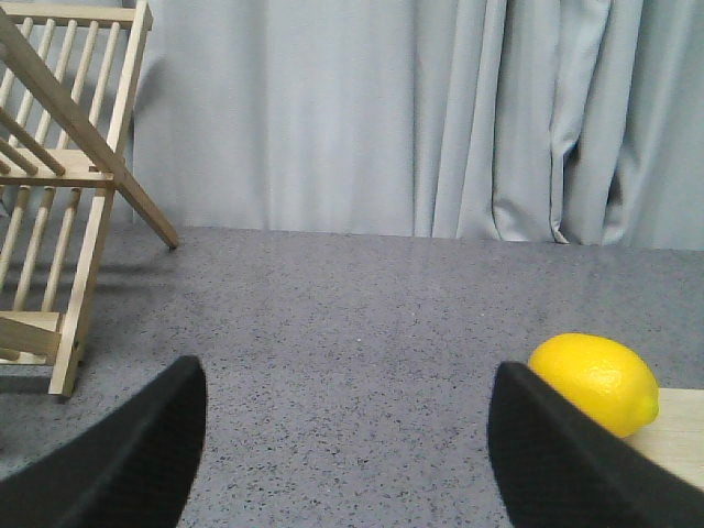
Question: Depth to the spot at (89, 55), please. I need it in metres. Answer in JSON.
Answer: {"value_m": 0.549}

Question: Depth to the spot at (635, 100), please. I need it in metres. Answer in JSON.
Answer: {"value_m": 0.668}

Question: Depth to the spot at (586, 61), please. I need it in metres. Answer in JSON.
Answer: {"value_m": 0.619}

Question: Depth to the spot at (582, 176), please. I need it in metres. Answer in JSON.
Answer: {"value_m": 0.689}

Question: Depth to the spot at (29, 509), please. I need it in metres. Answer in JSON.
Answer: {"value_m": 0.062}

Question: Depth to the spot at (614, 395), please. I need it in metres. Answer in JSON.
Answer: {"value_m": 0.343}

